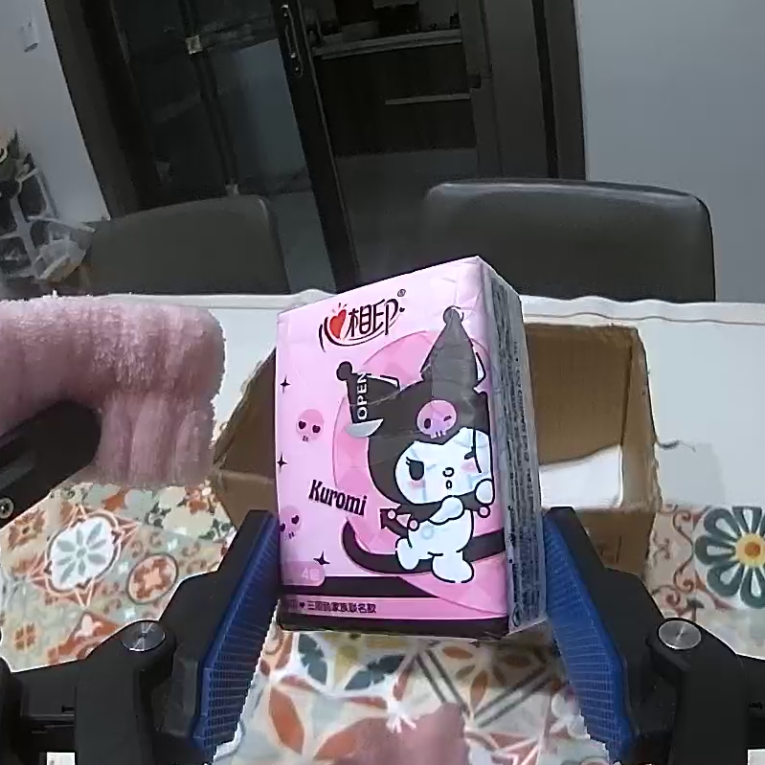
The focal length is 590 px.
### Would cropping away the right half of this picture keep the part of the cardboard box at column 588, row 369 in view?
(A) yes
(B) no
(B) no

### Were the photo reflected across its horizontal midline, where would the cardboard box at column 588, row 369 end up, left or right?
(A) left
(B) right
(B) right

